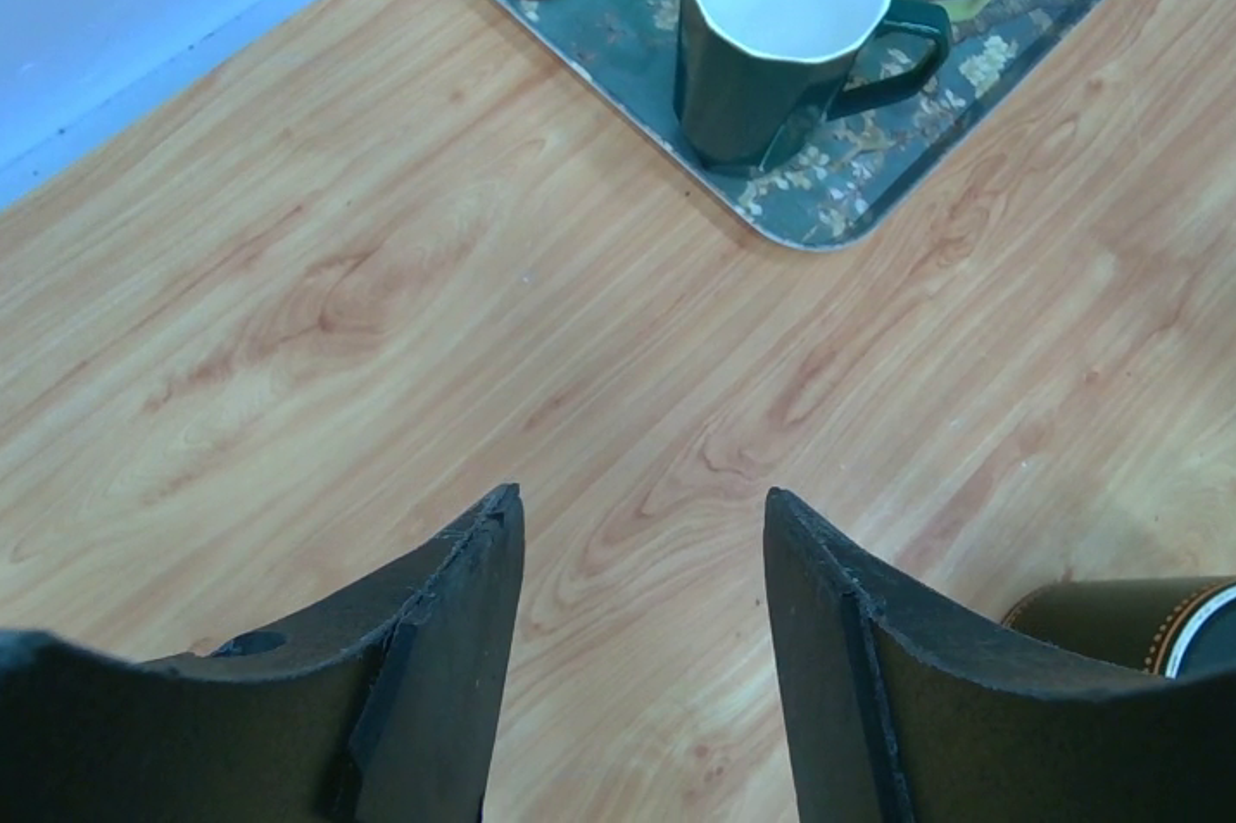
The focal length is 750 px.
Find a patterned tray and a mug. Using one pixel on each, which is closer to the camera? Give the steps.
Patterned tray: at (820, 201), depth ~ 39.7 cm
Mug: at (770, 47), depth ~ 28.6 cm
Depths: 28.6 < 39.7
Answer: mug
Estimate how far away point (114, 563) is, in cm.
33.0
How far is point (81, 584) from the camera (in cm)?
32.7
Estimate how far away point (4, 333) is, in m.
0.35
